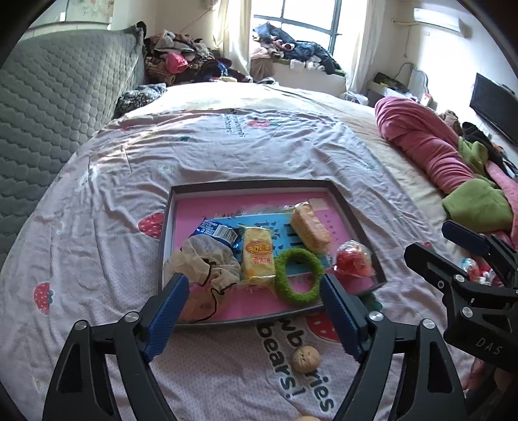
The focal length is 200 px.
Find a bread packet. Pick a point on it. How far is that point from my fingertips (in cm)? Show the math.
Where the fingertips would meet: pixel (255, 274), depth ≈ 13.1 cm
Bread packet: pixel (309, 227), depth ≈ 28.7 cm
Ahead = object depth - fingertip depth = 28.7 - 13.1 = 15.6 cm
Right of the fingertips ≈ 7.9 cm
Down from the fingertips ≈ -2.7 cm
Straight-line distance = sqrt(ahead^2 + right^2 + down^2) = sqrt(15.6^2 + 7.9^2 + (-2.7)^2) = 17.7 cm
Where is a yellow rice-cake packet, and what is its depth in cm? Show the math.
Pixel: (257, 256)
Edges: (242, 253), (272, 251)
Size in the image = sqrt((272 - 242)^2 + (253 - 251)^2) = 30 px
Physical size ≈ 3.9 cm
Distance = focal length * physical size / size in the image = 200 * 3.9 / 30 = 26.0 cm
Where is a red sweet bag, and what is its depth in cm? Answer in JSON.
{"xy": [354, 259], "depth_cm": 22.7}
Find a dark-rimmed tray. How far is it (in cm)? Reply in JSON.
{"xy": [253, 185], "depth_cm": 35.4}
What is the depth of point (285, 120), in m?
0.639
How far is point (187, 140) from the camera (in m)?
0.472
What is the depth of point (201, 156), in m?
0.422
